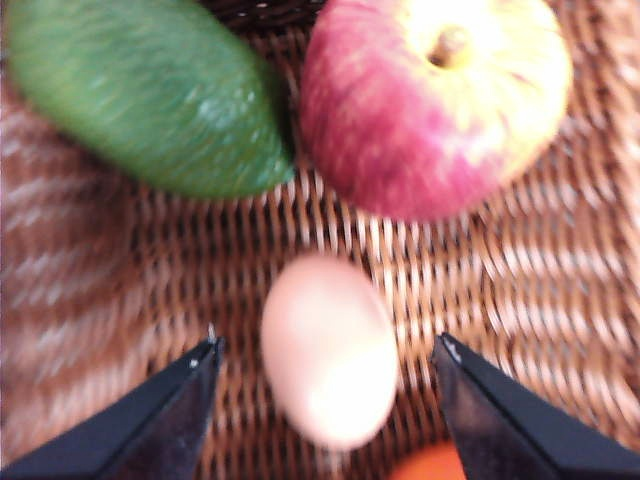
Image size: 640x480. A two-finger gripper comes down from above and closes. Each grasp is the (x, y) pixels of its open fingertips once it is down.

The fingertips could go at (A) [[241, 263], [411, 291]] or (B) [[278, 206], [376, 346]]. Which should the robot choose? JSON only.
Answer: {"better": "A", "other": "finger_hits_object"}

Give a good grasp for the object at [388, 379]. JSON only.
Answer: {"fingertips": [[232, 341], [412, 327]]}

